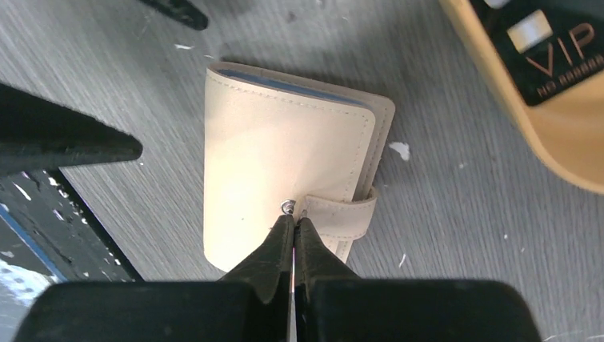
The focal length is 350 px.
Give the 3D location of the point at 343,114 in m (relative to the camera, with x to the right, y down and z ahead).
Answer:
(0.015, -0.021, 0.129)

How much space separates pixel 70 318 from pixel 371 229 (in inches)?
6.24

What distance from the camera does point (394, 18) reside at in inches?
5.11

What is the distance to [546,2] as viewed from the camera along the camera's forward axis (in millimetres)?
112

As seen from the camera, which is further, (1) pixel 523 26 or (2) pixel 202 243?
(2) pixel 202 243

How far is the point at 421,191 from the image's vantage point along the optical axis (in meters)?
0.16

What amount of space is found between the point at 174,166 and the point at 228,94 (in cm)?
6.7

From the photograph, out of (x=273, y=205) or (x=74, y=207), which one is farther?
(x=74, y=207)

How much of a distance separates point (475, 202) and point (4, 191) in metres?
0.28

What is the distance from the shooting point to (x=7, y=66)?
0.18m

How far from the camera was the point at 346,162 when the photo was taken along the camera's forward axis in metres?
0.14

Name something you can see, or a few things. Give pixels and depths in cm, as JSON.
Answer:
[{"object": "blue strip", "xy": [301, 86], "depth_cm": 14.4}, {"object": "black card", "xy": [561, 46], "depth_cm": 11.8}, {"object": "metal stud", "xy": [286, 205], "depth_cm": 15.1}]

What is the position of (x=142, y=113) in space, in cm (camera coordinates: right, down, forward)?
(-8.0, -2.9, 17.3)

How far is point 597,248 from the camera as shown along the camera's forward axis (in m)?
0.16

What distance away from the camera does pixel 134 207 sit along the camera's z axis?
20.6cm

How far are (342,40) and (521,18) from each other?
6.1 cm

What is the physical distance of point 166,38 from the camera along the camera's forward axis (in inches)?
5.97
